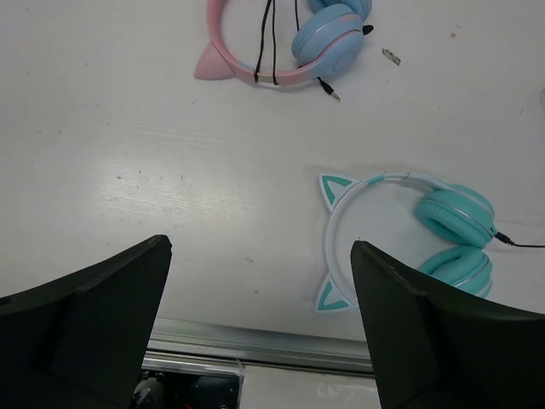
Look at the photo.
- How far sideways must you move the gripper to be aligned with the cat ear @ (213, 67) in cm? Round it. Leave out the unit. Use signs: + is left.
= 7
- Estimate how far from the lens the cat ear @ (213, 67) is. Answer in cm. Round it. Leave out the unit.
= 42
